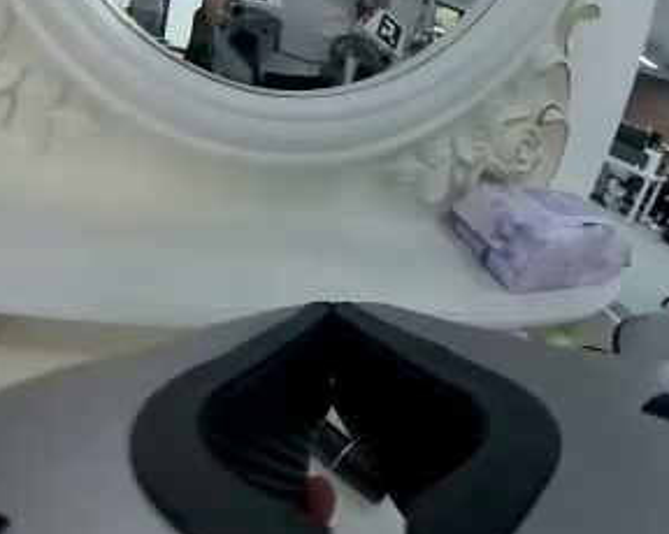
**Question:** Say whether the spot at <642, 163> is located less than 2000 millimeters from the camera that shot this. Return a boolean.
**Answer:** False

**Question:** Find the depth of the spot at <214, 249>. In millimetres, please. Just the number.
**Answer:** 241

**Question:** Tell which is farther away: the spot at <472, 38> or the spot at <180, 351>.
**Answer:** spot at <472, 38>

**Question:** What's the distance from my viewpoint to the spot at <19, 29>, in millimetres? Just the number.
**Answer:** 146

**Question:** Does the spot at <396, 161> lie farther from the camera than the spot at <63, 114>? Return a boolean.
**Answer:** True

